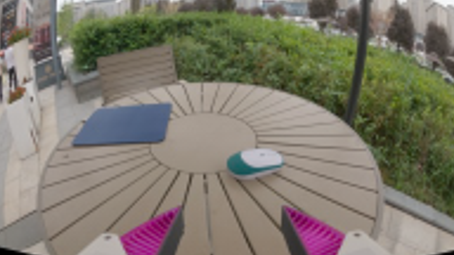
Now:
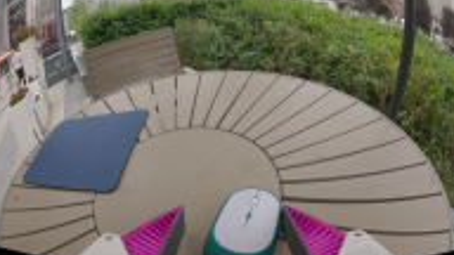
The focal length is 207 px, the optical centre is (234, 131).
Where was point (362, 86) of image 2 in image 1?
[329, 99]
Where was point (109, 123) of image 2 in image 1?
[144, 110]
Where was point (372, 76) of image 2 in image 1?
[337, 91]
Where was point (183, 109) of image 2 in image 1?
[195, 102]
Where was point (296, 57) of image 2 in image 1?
[273, 75]
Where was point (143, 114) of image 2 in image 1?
[168, 105]
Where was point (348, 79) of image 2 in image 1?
[318, 93]
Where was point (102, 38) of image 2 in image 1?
[95, 48]
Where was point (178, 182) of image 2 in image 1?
[201, 136]
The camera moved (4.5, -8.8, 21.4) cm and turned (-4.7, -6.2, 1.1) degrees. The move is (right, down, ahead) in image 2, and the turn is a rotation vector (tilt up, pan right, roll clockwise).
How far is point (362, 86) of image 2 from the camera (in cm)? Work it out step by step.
Same point in image 1: (329, 99)
Lens distortion: too large to triangulate
Depth by eye ≈ 118.1 cm
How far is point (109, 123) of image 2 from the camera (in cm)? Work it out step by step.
Same point in image 1: (144, 110)
Lens distortion: too large to triangulate
Depth by eye ≈ 35.1 cm
